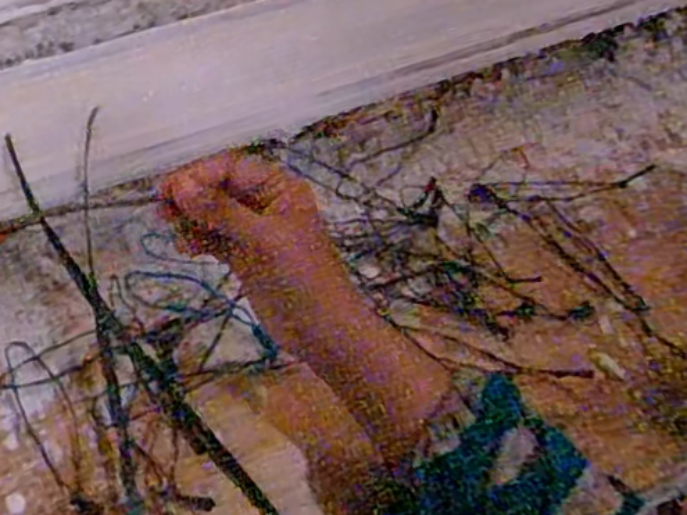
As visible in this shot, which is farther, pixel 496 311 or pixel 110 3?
pixel 110 3

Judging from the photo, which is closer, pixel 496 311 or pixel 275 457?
pixel 275 457

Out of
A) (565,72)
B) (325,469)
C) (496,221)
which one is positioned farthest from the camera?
(565,72)

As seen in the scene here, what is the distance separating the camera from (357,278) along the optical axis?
52.8 centimetres

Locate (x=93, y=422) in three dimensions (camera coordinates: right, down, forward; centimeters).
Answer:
(-14.4, 9.4, 45.3)

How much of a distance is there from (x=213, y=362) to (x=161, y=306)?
0.054 m

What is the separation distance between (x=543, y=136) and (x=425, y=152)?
0.298ft

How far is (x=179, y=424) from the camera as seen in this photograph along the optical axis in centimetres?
45.9

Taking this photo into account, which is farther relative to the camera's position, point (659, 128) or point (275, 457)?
point (659, 128)

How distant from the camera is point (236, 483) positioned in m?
0.443

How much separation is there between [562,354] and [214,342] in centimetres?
21.0

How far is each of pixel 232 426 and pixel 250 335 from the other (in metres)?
0.059

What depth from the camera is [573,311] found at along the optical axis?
1.771 feet

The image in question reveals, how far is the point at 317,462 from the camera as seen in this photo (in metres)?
0.448

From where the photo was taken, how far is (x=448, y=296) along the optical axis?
1.750 ft

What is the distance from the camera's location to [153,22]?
64.9cm

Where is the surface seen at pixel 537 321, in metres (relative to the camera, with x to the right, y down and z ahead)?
(0.117, 0.038, 0.533)

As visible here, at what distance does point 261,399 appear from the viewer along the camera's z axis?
468mm

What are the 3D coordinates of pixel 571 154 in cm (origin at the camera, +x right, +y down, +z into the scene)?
(16.3, -7.8, 62.1)

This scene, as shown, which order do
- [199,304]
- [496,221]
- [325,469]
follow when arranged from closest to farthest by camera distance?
1. [325,469]
2. [199,304]
3. [496,221]

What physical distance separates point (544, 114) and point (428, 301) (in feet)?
0.655

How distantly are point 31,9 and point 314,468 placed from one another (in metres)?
0.414

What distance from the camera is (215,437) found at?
45.4cm
